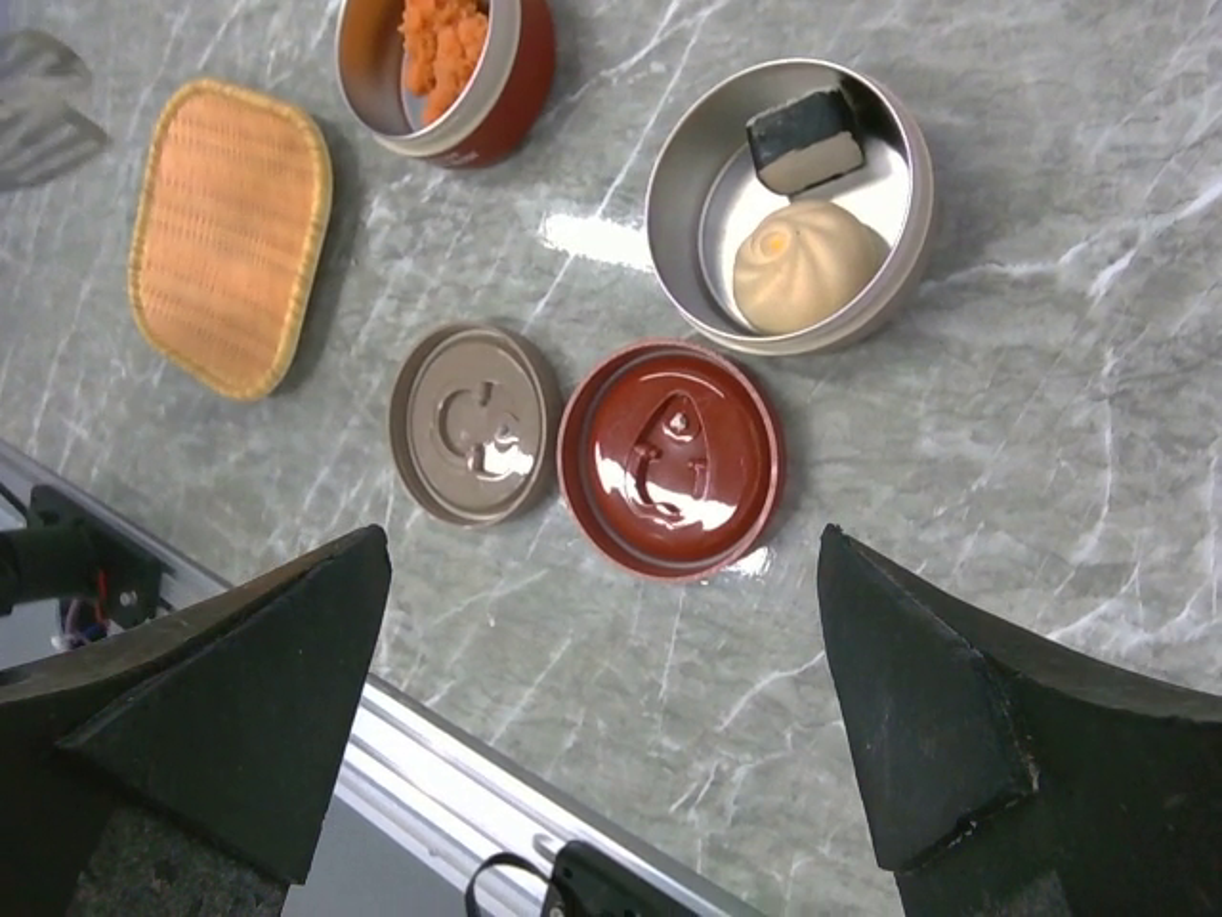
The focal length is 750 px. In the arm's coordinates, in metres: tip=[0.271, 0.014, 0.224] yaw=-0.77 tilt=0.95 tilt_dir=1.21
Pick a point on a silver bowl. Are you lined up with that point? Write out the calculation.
Silver bowl: at (707, 201)
Where the gripper would land if lowered straight down: (854, 483)
Error right in the picture ~ -0.065 m
Error up in the picture ~ 0.130 m
Picture right, in the arm's axes = (cos(yaw), sin(yaw)) = (cos(-0.77), sin(-0.77)) = (0.718, -0.696)
Picture up, in the arm's axes = (-sin(yaw), cos(yaw)) = (0.696, 0.718)
Move = error right * picture right + error up * picture up = -0.065 * (0.718, -0.696) + 0.130 * (0.696, 0.718) = (0.044, 0.139) m
Target = tip + move = (0.271, 0.014) + (0.044, 0.139) = (0.315, 0.153) m
Distance to move = sqrt(0.044**2 + 0.139**2) = 0.146 m
Lined up (within 0.02 m)? 0.146 >= 0.02, so no
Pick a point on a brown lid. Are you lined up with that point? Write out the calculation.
Brown lid: at (478, 396)
Where the gripper would land if lowered straight down: (854, 483)
Error right in the picture ~ -0.207 m
Error up in the picture ~ 0.043 m
Picture right, in the arm's axes = (cos(yaw), sin(yaw)) = (cos(-0.77), sin(-0.77)) = (0.718, -0.696)
Picture up, in the arm's axes = (-sin(yaw), cos(yaw)) = (0.696, 0.718)
Move = error right * picture right + error up * picture up = -0.207 * (0.718, -0.696) + 0.043 * (0.696, 0.718) = (-0.119, 0.175) m
Target = tip + move = (0.271, 0.014) + (-0.119, 0.175) = (0.152, 0.189) m
Distance to move = sqrt((-0.119)**2 + 0.175**2) = 0.212 m
Lined up (within 0.02 m)? 0.212 >= 0.02, so no
